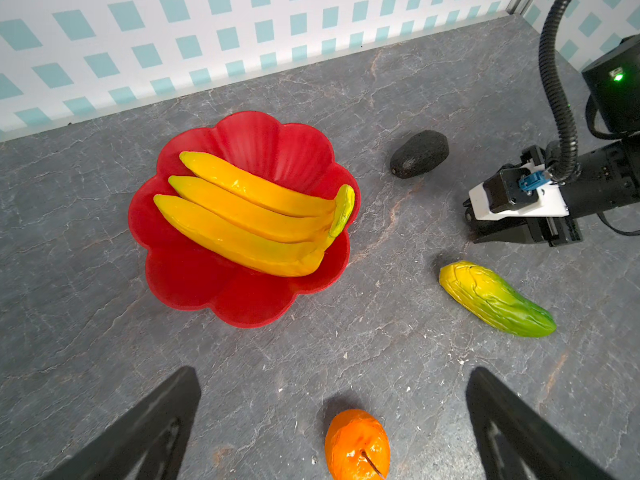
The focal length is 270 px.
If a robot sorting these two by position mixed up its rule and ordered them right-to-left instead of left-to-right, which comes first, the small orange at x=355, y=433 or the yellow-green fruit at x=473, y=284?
the yellow-green fruit

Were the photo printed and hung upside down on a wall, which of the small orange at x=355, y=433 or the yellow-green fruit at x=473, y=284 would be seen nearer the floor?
the yellow-green fruit

